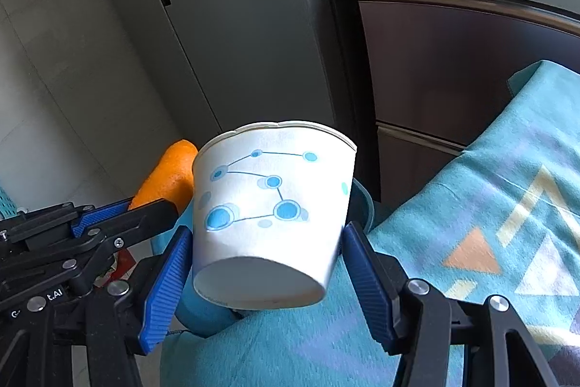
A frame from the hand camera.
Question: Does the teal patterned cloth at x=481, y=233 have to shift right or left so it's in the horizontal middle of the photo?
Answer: Left

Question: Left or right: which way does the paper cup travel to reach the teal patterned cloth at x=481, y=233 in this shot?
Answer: Right

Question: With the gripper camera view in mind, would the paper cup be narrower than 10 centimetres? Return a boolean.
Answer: True

